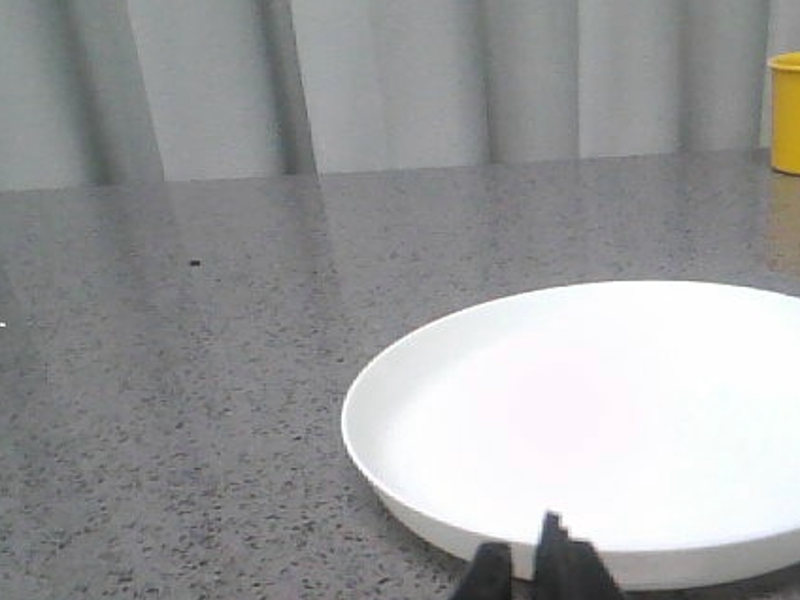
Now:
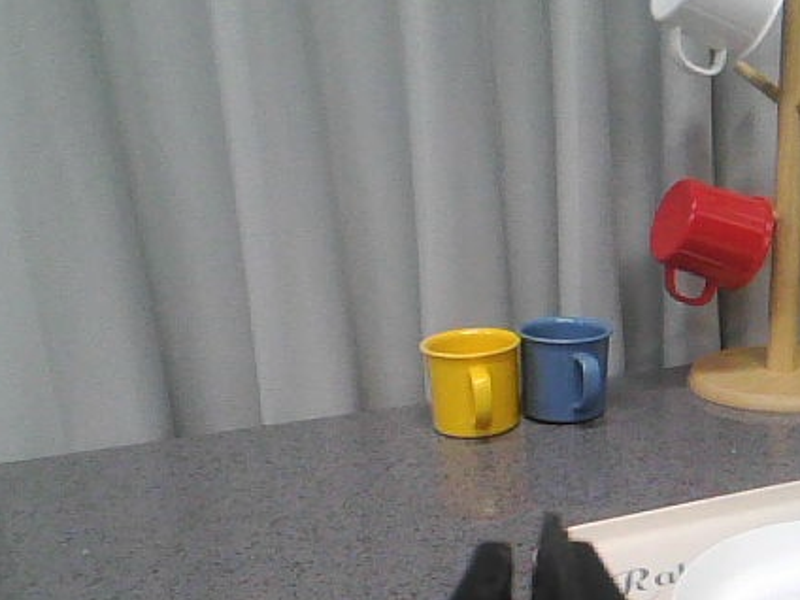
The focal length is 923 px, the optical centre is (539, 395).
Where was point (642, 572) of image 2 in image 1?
out of view
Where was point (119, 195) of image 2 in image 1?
out of view
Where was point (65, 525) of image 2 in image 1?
[384, 218]
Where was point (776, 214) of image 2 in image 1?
out of view
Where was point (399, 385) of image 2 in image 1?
[729, 126]
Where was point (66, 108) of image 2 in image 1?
out of view
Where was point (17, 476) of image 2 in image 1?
[344, 182]
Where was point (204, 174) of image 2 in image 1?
out of view
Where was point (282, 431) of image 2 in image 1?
[598, 163]
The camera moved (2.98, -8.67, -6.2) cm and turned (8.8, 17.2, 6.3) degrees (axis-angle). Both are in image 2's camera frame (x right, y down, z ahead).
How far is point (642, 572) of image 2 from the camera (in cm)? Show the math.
Match in image 1: out of view, so can't triangulate
Depth ≈ 49.2 cm
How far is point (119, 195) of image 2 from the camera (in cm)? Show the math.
Match in image 1: out of view, so can't triangulate
Depth ≈ 68.1 cm
